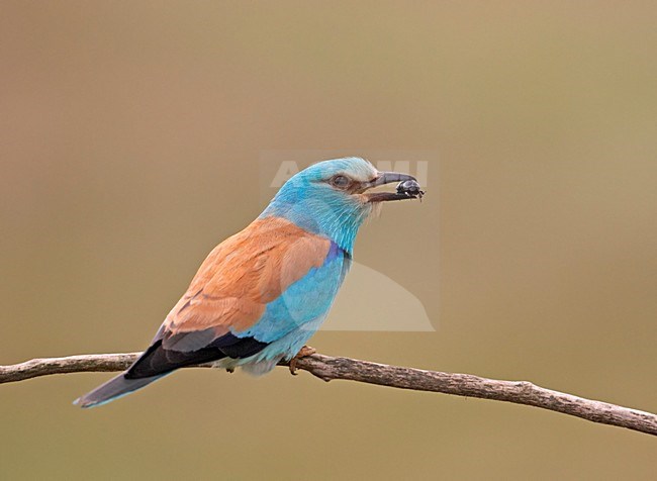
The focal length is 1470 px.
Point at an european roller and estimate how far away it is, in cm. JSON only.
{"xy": [267, 279], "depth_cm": 107.1}
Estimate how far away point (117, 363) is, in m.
1.015
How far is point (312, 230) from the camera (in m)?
1.136
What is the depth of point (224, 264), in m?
1.075
